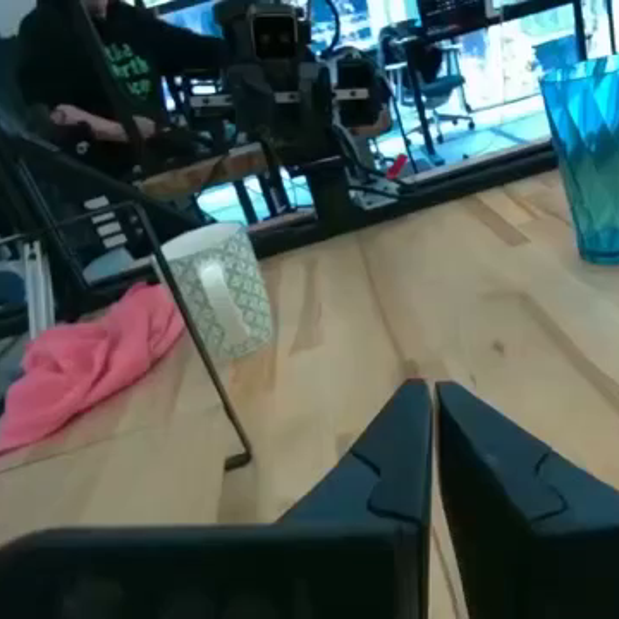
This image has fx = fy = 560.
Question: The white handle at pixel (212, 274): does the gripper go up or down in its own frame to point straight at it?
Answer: down

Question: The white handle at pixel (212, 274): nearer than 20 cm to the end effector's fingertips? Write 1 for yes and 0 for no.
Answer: 0

